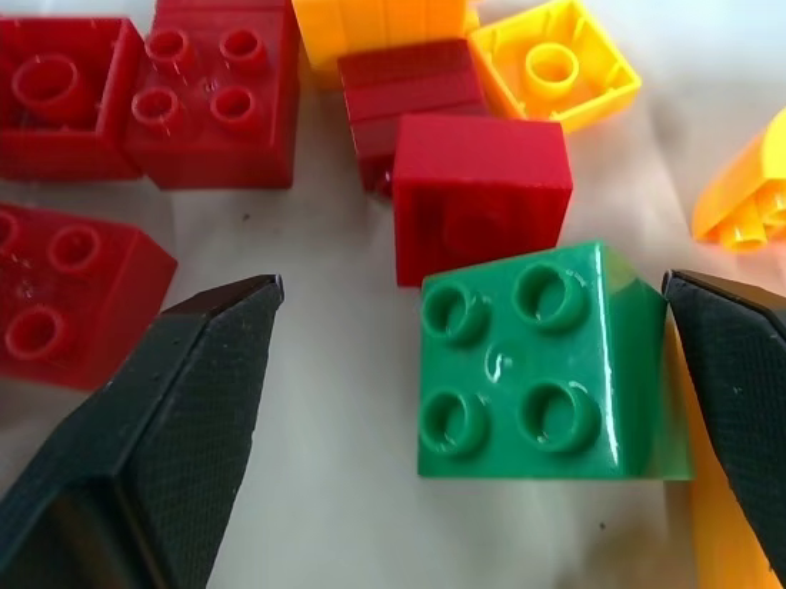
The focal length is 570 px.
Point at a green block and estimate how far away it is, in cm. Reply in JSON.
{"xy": [538, 362], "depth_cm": 8.3}
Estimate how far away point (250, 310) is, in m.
0.086
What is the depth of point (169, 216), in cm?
12.4
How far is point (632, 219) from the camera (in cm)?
12.9
